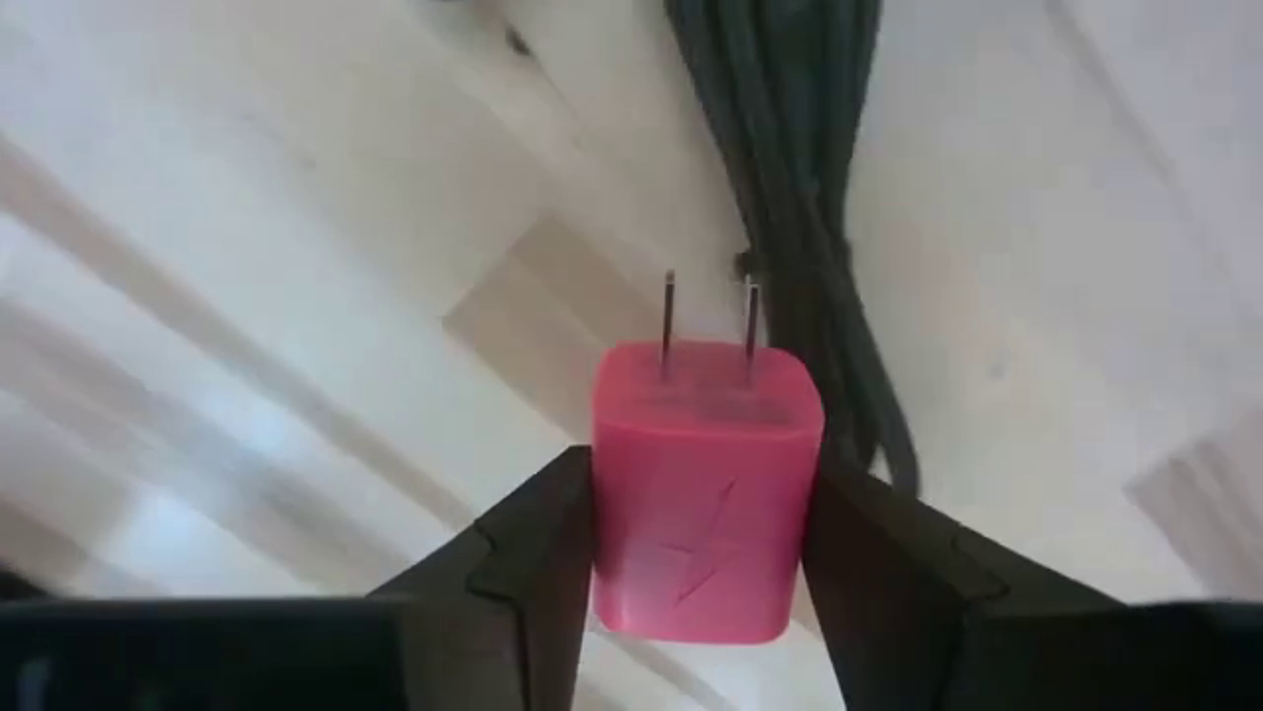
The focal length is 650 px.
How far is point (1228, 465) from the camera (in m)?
0.16
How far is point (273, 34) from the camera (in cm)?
12.1
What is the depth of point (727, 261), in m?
0.14
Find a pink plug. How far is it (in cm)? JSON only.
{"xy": [707, 413], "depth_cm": 8.8}
